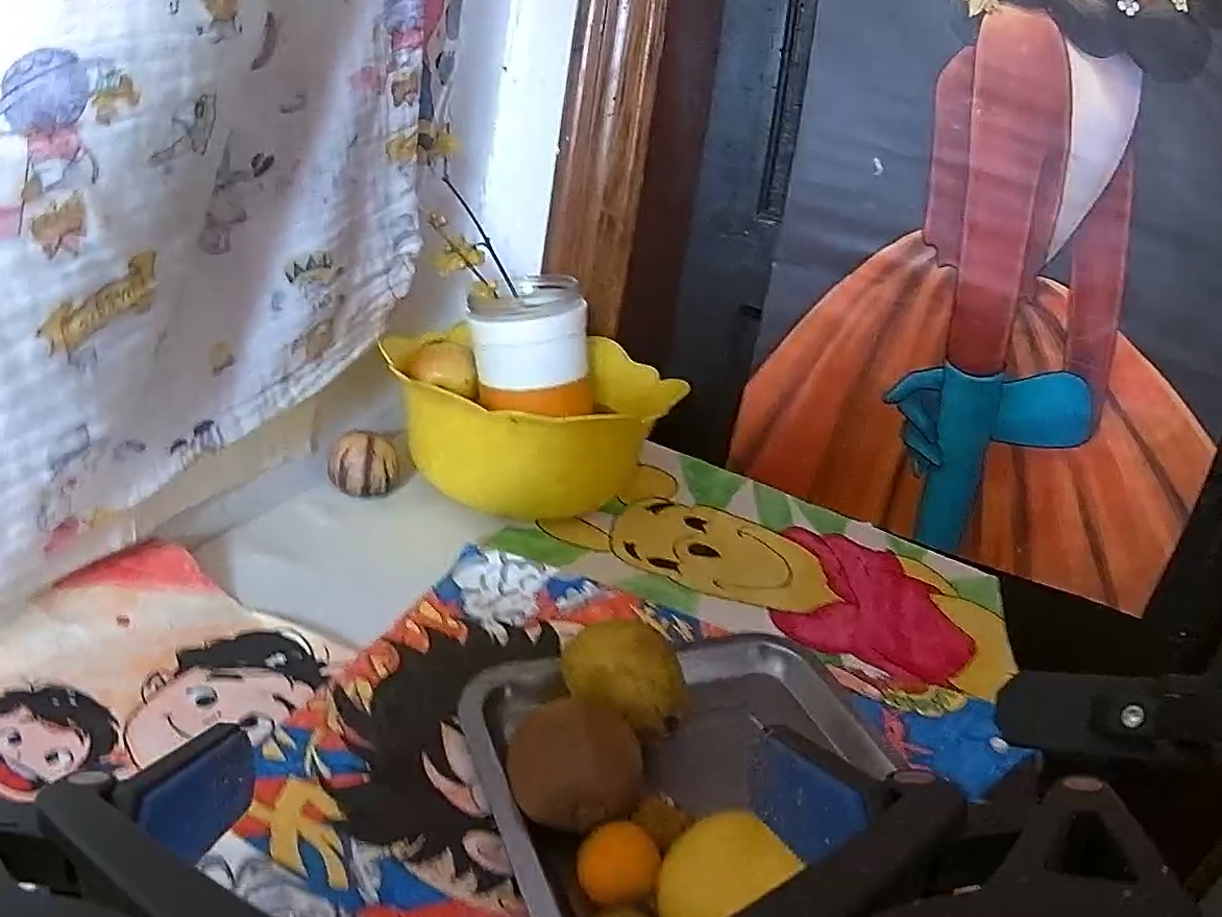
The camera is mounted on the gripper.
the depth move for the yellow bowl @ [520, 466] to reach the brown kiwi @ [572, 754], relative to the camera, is closer
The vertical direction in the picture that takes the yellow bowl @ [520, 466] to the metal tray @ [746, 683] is down.
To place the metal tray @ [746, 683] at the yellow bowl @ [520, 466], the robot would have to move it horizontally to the left in the image.
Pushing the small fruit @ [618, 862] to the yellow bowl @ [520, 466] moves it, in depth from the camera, farther
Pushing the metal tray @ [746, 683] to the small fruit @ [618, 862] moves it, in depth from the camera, closer
